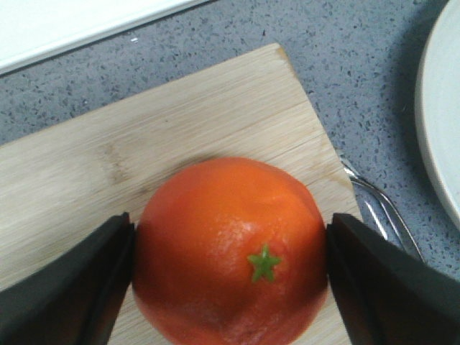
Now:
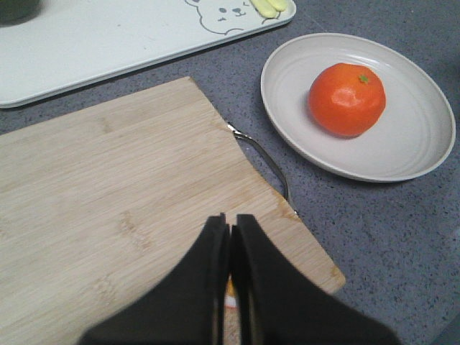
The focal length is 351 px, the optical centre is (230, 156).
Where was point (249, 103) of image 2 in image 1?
[378, 99]
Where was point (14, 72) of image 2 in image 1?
out of view
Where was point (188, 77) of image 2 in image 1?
[276, 45]
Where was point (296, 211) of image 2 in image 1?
out of view
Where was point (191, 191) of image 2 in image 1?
hidden
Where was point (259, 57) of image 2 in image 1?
out of view
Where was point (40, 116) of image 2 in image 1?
out of view
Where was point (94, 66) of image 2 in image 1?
out of view
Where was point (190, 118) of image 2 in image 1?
[275, 152]
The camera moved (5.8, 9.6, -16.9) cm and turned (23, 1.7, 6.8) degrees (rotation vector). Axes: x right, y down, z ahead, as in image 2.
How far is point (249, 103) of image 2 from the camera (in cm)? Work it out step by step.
Same point in image 1: (378, 99)
Lens distortion: small
With the camera's turn undone = (378, 99) rotated by (-23, -1.7, -6.8) degrees = (367, 225)
Parallax in y = 225 - 103 = 122 px
Pixels from centre = 225 - 156 = 69 px
Depth = (focal length * move down - pixels from centre * move ahead) / parallax = (351 * 9.6 - 69 * (-16.9)) / 122 = (3369.6 - (-1166.1)) / 122 = 4535.7 / 122 = 37.2 cm
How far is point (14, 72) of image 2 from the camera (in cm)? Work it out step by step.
Same point in image 1: out of view, so can't triangulate
Depth ~ 34.6 cm
